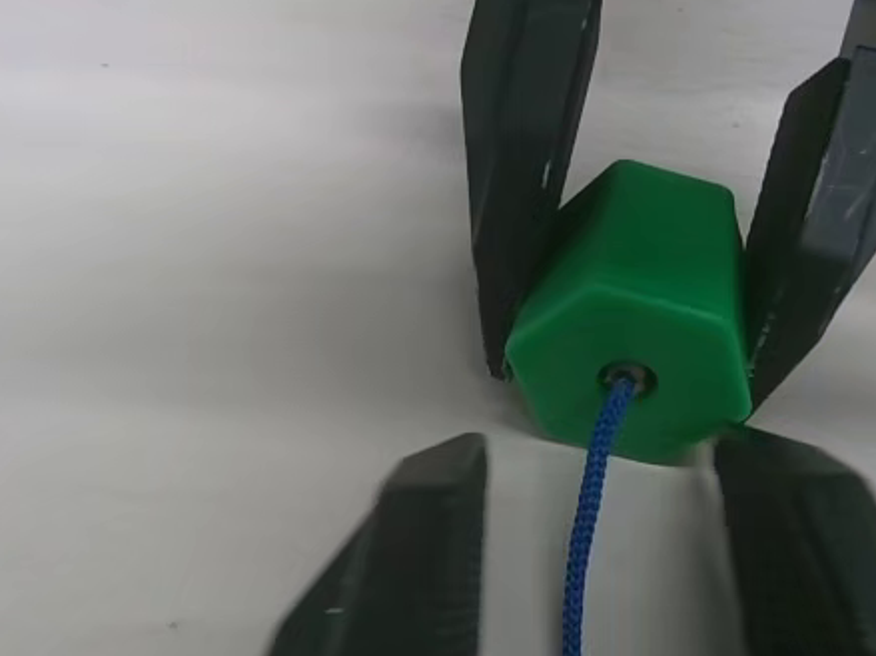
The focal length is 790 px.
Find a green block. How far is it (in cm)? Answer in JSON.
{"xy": [639, 292], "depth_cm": 8.8}
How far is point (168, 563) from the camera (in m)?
0.095
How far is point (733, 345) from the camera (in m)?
0.090
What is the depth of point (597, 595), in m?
0.096
